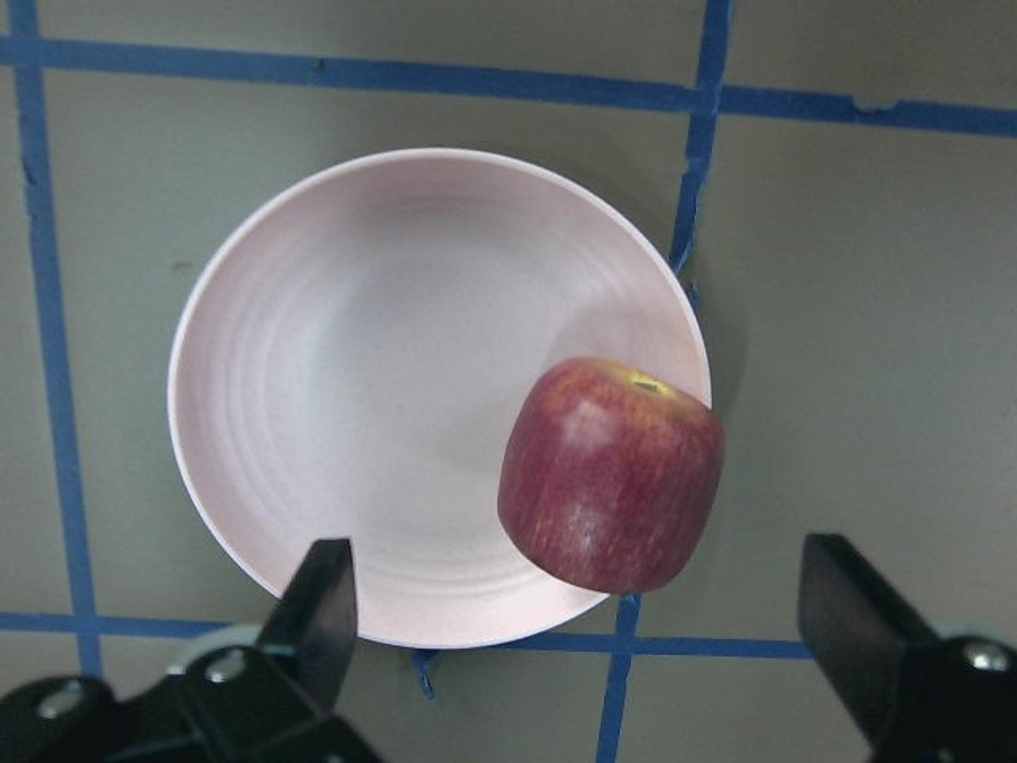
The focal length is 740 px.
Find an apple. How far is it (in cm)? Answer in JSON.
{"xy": [612, 461], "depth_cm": 23.1}
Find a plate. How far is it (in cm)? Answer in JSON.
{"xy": [369, 333], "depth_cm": 28.7}
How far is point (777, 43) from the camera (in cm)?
26.4
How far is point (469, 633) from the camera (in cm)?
30.9
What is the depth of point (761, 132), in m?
0.273
